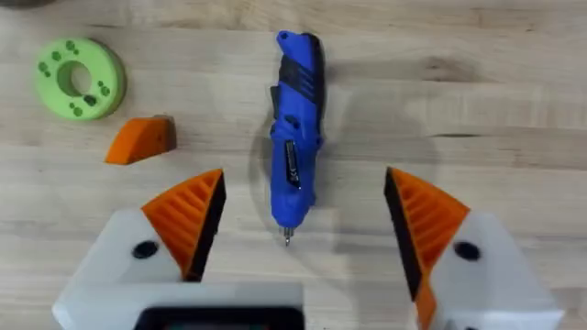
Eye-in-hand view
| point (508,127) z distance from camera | 37 cm |
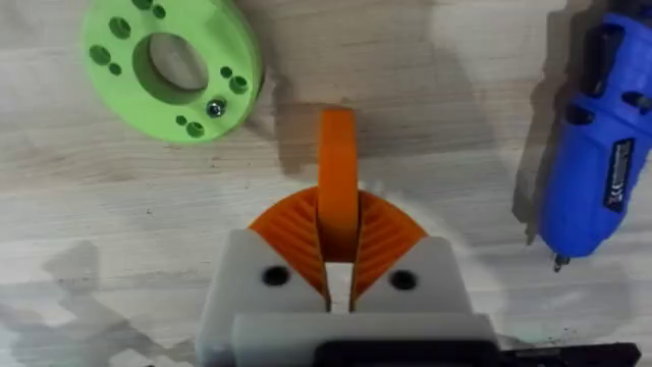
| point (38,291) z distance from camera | 32 cm |
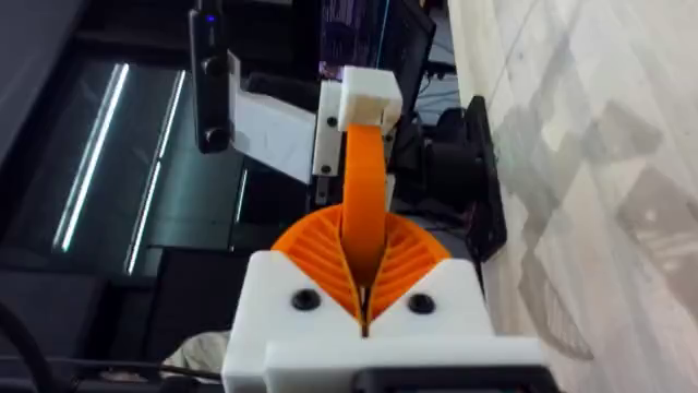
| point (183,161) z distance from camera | 321 cm |
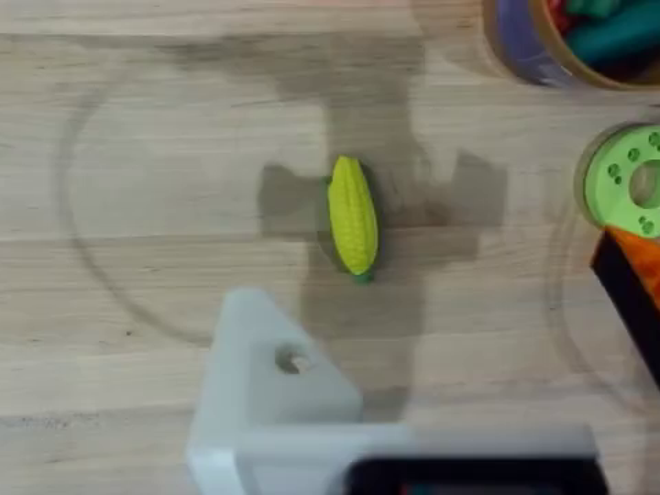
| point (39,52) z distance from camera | 36 cm |
